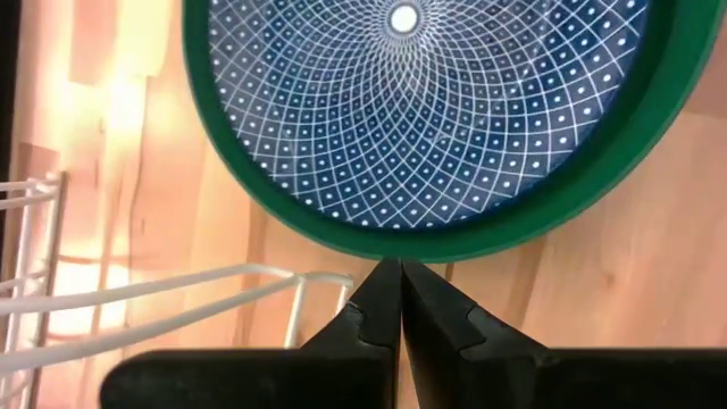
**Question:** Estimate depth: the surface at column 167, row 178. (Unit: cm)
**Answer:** 25.7 cm

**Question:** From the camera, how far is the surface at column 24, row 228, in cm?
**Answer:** 29.8 cm

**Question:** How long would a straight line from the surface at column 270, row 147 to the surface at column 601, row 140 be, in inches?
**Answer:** 6.3 in

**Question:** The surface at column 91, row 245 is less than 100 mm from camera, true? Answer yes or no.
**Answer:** no

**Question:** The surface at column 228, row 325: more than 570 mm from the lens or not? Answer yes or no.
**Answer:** no

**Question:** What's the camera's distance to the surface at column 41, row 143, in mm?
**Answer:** 287 mm

